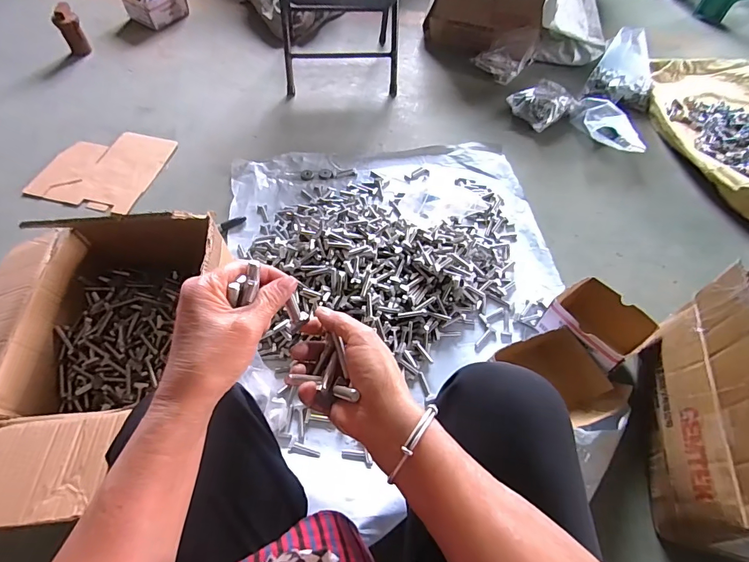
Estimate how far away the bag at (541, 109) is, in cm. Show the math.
Edge pixels: (517, 117), (563, 87)
True size ~ 15.7 cm
Size in pixels = sqrt((563 - 517)**2 + (117 - 87)**2) = 55 px
Focal length ~ 400 px
Depth = focal length * true size / size in pixels = 400 * 15.7 / 55 = 114.2 cm
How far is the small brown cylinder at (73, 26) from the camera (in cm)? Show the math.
Edge pixels: (56, 4), (87, 55)
True size ~ 17.7 cm
Size in pixels = sqrt((87 - 56)**2 + (55 - 4)**2) = 60 px
Depth = focal length * true size / size in pixels = 400 * 17.7 / 60 = 118.0 cm
